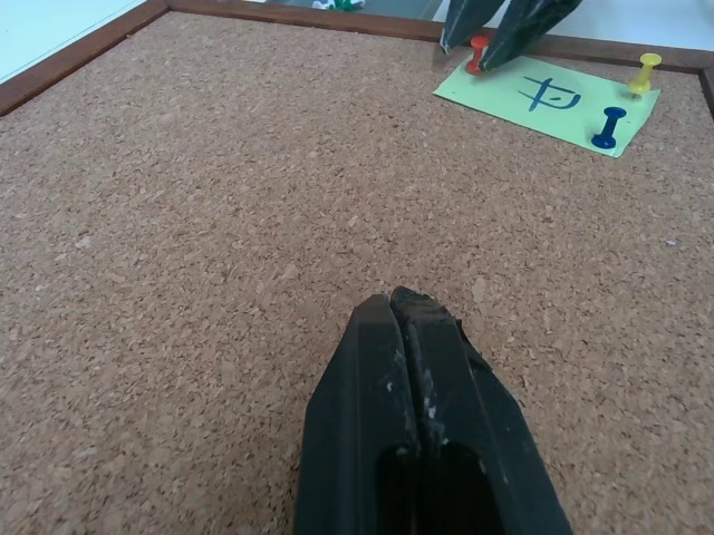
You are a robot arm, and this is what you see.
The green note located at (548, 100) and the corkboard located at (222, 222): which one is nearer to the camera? the corkboard
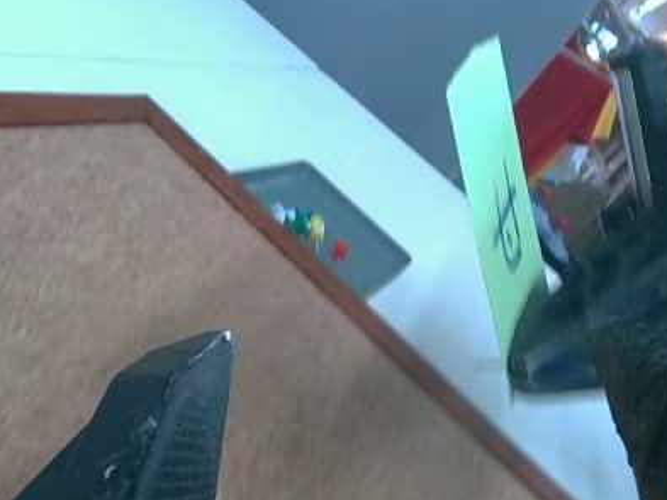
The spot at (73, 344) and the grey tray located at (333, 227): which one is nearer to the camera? the spot at (73, 344)
